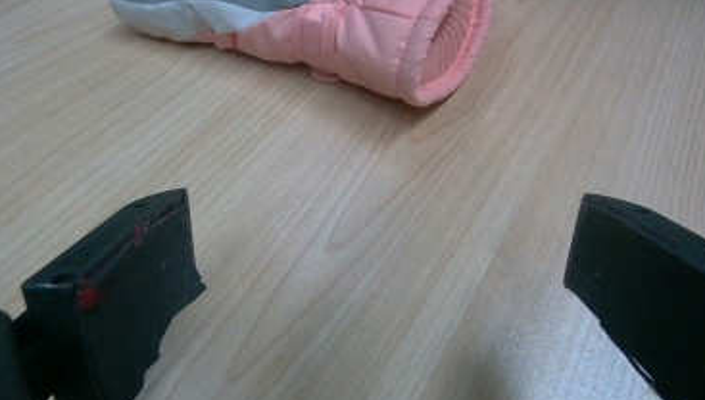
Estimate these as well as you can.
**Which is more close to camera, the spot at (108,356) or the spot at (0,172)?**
spot at (108,356)

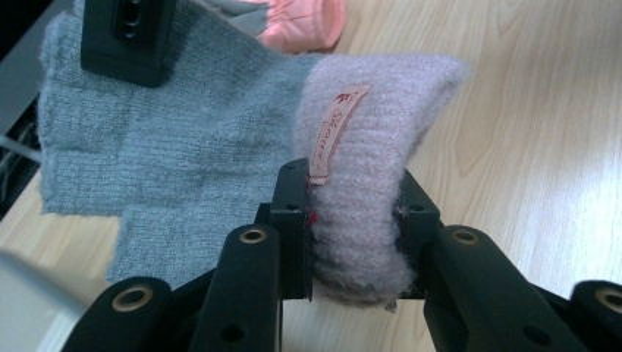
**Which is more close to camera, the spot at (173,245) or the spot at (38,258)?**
spot at (173,245)

